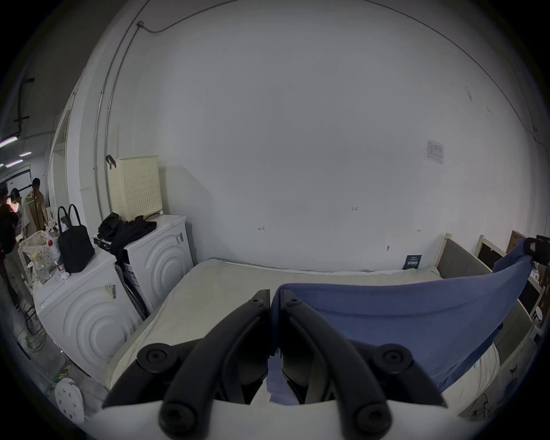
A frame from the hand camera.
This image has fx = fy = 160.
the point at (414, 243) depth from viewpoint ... 99.4cm
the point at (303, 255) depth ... 119.0cm
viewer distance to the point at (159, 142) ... 112.1cm
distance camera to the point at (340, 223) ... 106.7cm
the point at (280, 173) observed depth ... 104.2cm
